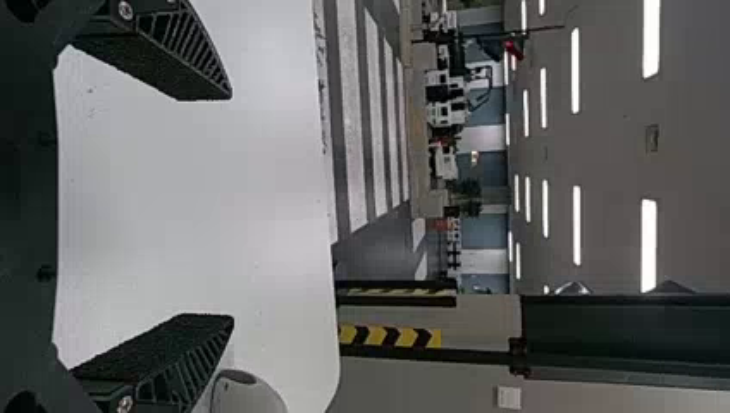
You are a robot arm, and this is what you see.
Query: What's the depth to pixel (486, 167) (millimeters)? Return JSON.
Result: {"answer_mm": 12517}
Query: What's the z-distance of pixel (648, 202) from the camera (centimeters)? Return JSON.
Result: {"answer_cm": 353.8}
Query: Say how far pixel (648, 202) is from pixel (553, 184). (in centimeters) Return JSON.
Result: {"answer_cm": 408.8}
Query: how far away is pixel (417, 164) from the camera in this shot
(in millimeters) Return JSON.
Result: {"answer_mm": 6938}
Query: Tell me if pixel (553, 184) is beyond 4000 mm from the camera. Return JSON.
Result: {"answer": true}
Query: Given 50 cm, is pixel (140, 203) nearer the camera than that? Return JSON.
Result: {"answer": true}
